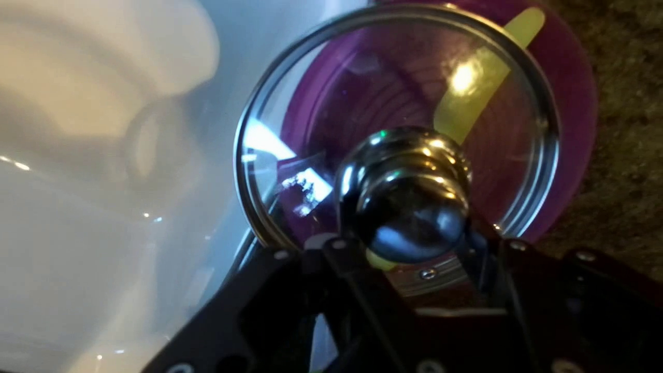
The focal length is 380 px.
Q1. Would you say the spot at pixel column 363, row 284 or the spot at pixel column 504, row 197 is farther from the camera? Answer in a sentence.
A1. The spot at pixel column 504, row 197 is farther.

Q2. At what distance from the camera does the spot at pixel column 78, row 190 appear? Measure in cm. Answer in a sentence.
A2. Its depth is about 42.5 centimeters.

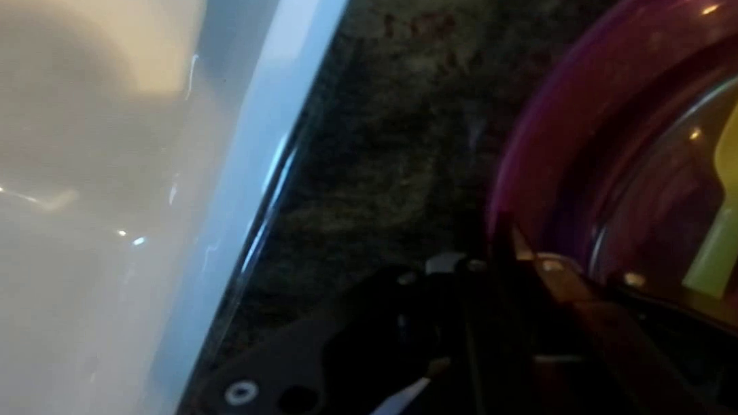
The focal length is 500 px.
Q3. Would you say the white sink seen at column 77, row 256 or the purple dish seen at column 567, row 113 is farther from the camera? Answer in a sentence.
A3. The white sink is farther.

Q4. At what distance from the camera does the spot at pixel column 102, row 296 appear? Measure in cm. Answer in a sentence.
A4. Its depth is about 41.4 centimeters.

